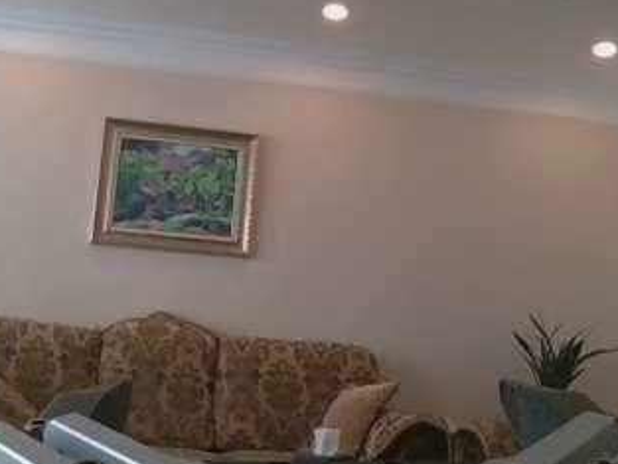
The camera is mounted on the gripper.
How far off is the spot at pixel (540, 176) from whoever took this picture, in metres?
4.20
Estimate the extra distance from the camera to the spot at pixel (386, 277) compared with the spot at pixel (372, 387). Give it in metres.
0.78
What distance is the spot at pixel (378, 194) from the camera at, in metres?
3.99
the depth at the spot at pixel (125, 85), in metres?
3.82
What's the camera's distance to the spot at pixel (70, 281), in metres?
3.61
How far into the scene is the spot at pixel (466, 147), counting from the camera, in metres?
4.14
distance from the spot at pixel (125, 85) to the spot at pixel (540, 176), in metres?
2.24
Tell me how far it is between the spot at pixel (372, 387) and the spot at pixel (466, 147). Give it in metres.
1.58
